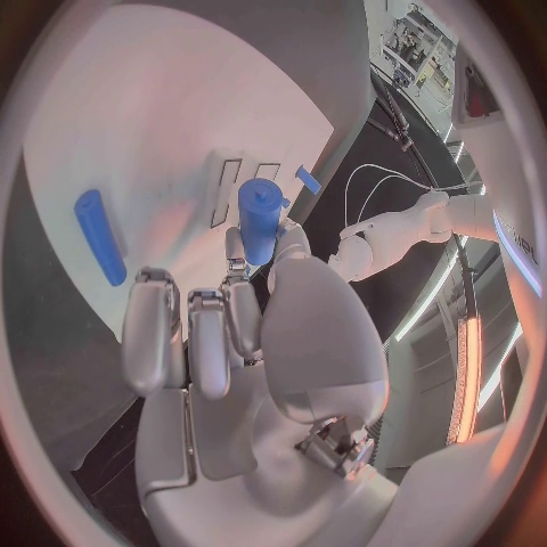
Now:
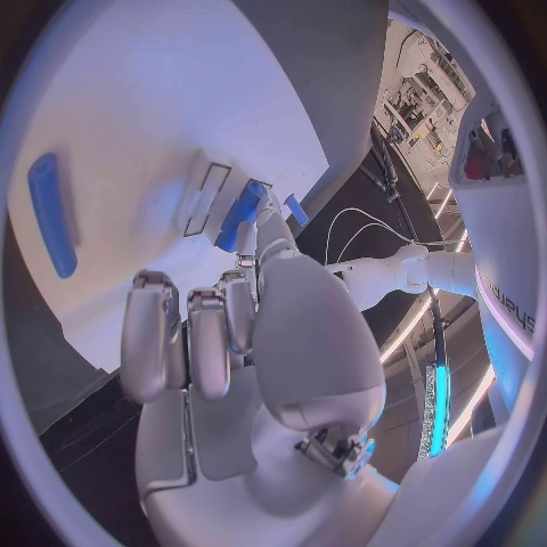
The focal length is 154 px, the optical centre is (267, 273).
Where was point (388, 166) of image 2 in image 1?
[396, 114]
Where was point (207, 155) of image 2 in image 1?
[220, 154]
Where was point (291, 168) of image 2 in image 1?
[296, 142]
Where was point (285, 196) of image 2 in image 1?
[295, 169]
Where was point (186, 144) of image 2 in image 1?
[200, 151]
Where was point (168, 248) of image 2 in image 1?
[198, 242]
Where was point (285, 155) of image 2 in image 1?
[288, 132]
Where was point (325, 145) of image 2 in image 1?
[325, 111]
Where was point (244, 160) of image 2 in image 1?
[251, 148]
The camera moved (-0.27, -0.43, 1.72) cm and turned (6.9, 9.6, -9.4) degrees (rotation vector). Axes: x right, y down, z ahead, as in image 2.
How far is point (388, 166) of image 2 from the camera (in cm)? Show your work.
Match in image 1: (396, 114)
Lens distortion: too large to triangulate
Estimated depth ≈ 47.9 cm
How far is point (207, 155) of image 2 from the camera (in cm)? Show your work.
Match in image 1: (220, 154)
Lens distortion: too large to triangulate
Estimated depth ≈ 8.1 cm
